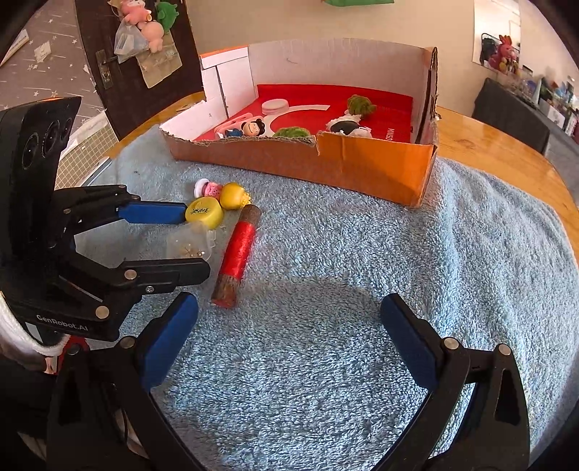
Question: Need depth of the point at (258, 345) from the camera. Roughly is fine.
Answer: 0.11 m

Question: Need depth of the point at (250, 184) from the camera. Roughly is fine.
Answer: 0.19 m

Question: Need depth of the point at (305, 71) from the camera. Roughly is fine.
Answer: 0.28 m

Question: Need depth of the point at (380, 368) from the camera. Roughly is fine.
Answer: 0.09 m

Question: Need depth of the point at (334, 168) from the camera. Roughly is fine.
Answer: 0.15 m

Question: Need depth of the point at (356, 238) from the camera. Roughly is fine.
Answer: 0.14 m

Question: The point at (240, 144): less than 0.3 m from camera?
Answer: yes

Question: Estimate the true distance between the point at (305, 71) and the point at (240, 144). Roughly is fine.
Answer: 0.22 m

